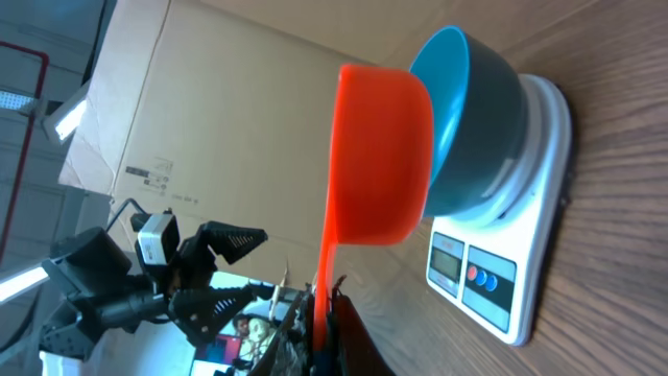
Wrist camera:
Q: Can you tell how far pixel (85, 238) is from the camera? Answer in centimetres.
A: ~37.5 centimetres
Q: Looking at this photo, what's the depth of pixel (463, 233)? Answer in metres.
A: ~0.326 metres
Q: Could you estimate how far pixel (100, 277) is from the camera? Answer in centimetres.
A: ~37.4 centimetres
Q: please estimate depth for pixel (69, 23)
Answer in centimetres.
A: ~272.1 centimetres
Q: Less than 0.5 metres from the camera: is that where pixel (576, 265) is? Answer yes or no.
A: yes
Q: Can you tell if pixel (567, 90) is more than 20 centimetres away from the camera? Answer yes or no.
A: yes
